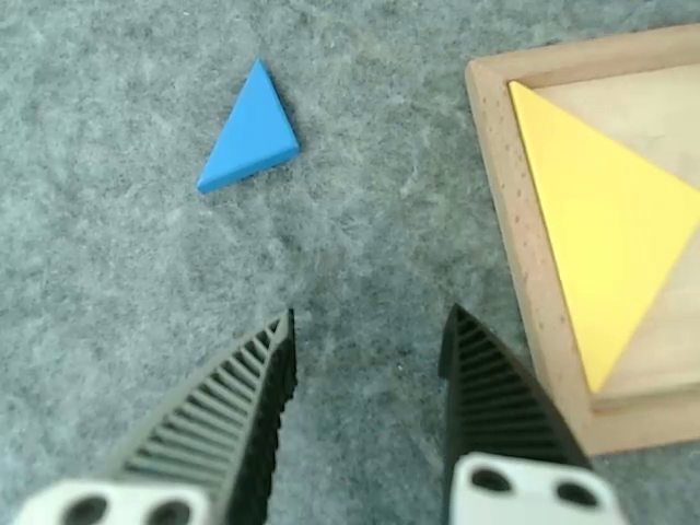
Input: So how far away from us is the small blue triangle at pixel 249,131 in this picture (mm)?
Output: Around 153 mm.
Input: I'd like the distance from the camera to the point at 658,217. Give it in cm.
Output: Around 13.7 cm.
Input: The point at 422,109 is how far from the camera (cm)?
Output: Around 15.4 cm.
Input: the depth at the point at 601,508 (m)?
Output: Around 0.068 m.
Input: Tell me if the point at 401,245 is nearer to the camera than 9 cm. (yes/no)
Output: No.
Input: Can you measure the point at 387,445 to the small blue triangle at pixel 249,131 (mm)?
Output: Around 101 mm.
